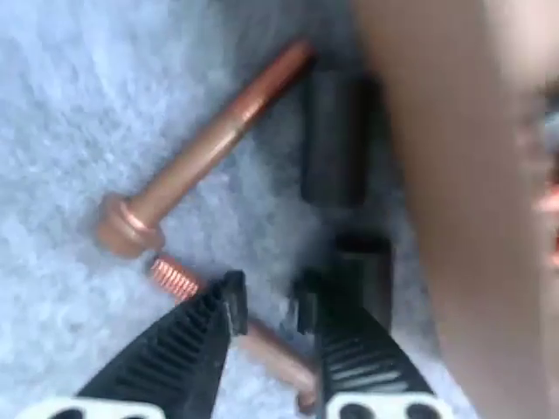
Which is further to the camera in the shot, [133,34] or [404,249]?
[404,249]

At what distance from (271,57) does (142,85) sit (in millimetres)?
34

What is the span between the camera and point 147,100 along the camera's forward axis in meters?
0.10

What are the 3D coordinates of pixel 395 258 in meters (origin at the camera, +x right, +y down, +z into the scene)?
(0.039, 0.018, 0.127)

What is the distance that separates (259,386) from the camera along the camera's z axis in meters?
0.14

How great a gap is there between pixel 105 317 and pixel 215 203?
0.05m

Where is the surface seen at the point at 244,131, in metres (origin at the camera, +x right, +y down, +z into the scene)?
(-0.008, -0.018, 0.103)

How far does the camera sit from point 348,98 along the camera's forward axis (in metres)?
0.09

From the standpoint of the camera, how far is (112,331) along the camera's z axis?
12.6cm

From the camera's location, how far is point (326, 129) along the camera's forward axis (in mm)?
95

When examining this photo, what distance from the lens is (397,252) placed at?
12.6 cm

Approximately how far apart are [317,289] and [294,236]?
0.02 m

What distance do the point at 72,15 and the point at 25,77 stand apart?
1.9 cm

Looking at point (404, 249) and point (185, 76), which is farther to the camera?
point (404, 249)

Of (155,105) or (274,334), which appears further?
(274,334)

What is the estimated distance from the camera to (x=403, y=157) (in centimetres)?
10.9

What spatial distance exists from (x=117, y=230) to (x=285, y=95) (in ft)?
0.18

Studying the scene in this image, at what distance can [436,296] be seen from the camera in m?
0.12

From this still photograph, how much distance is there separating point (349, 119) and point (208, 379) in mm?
70

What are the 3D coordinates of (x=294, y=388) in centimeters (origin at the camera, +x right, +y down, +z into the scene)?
(0.7, 6.6, 14.2)

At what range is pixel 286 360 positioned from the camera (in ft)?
0.41
